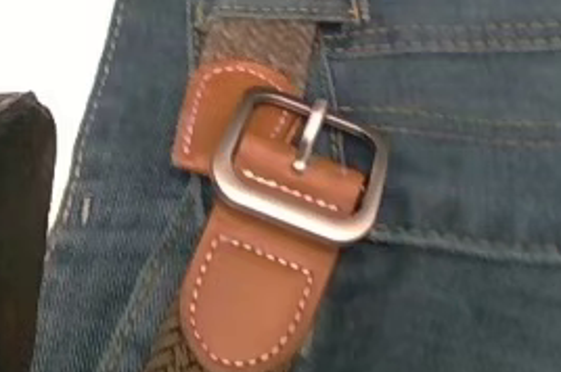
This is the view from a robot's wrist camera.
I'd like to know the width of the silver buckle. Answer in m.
0.039 m

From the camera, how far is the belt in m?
0.185 m

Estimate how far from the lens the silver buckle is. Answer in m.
0.185 m

